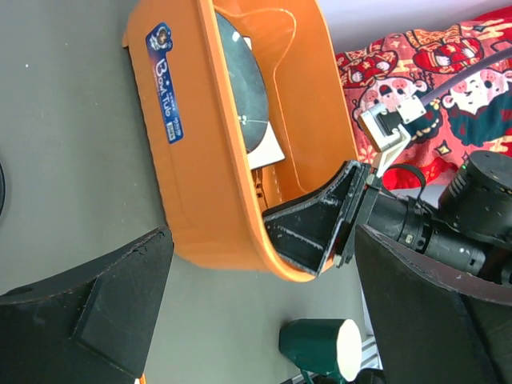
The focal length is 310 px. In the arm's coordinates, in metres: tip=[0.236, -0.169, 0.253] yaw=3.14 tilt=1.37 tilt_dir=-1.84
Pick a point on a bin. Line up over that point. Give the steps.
Bin: pixel (216, 199)
Where the gripper would land: (64, 269)
Gap right in the picture ≈ 0.068 m
Gap up in the picture ≈ 0.060 m
Picture right, in the arm's axes = (cos(yaw), sin(yaw)) = (cos(3.14), sin(3.14)) = (-1.000, 0.002)
Picture up, in the arm's axes = (-sin(yaw), cos(yaw)) = (-0.002, -1.000)
Move = gap right × picture right + gap up × picture up = 0.068 × (-1.000, 0.002) + 0.060 × (-0.002, -1.000) = (-0.068, -0.060) m
Goal = tip + move = (0.236, -0.169) + (-0.068, -0.060) = (0.168, -0.229) m
Length of the move = √((-0.068)² + (-0.060)²) = 0.091 m
Lined up already (within 0.02 m)? 0.091 ≥ 0.02, so no
